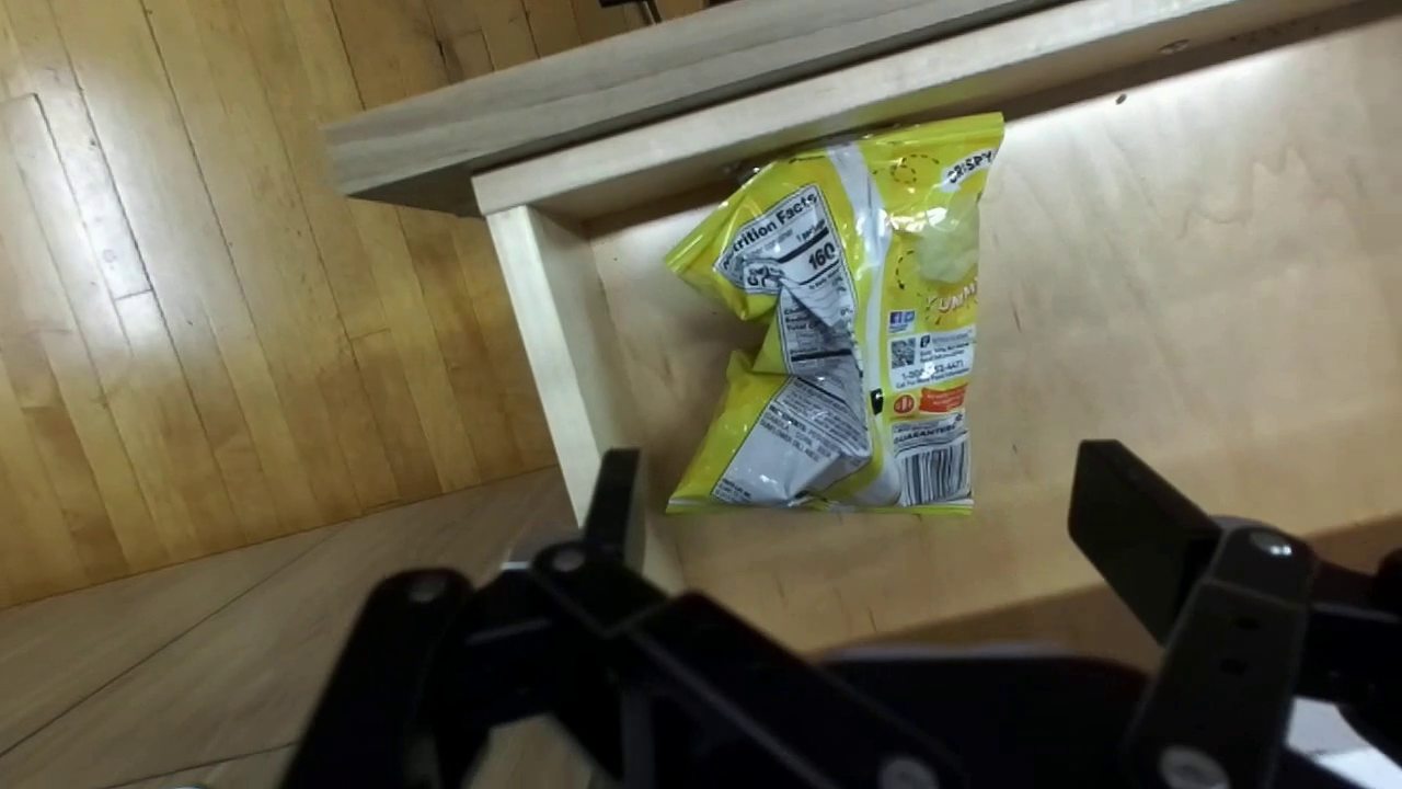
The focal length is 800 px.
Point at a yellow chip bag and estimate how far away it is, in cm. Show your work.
Position in the image: (835, 250)
Edges: (833, 507), (835, 144)
Apparent size = √((835 − 833)² + (507 − 144)²) = 363 px
Real size ≈ 12.3 cm
Distance from the camera = focal length × real size / apparent size = 800 × 12.3 / 363 = 27.1 cm
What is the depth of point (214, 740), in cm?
45.7
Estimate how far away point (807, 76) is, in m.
0.223
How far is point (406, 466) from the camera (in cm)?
108.4
